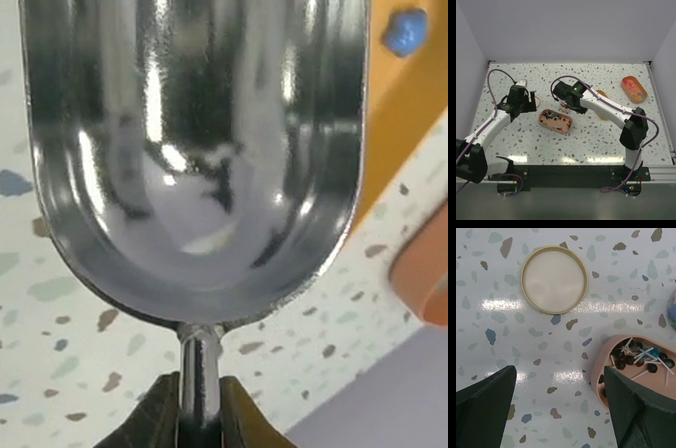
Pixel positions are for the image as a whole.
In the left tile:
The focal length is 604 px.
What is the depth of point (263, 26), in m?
0.126
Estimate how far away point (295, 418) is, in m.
0.602
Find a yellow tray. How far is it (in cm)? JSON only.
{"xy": [445, 3], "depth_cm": 29.6}
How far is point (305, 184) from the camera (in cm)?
14.4
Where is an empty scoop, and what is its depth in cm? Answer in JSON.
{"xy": [193, 118], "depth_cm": 13.0}
